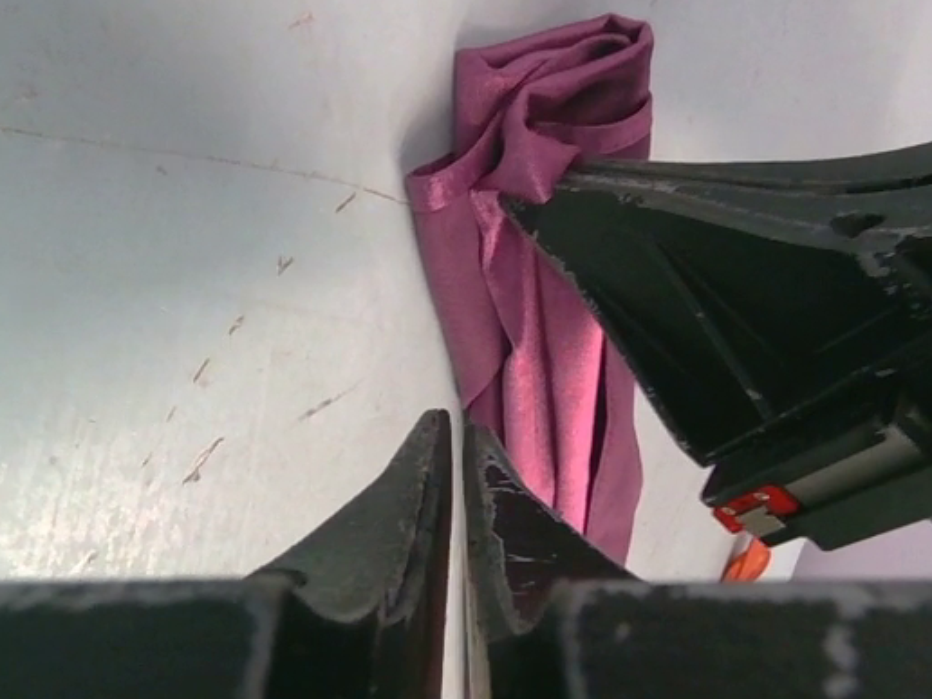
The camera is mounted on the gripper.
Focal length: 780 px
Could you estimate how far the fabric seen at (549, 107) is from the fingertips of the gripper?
89 millimetres
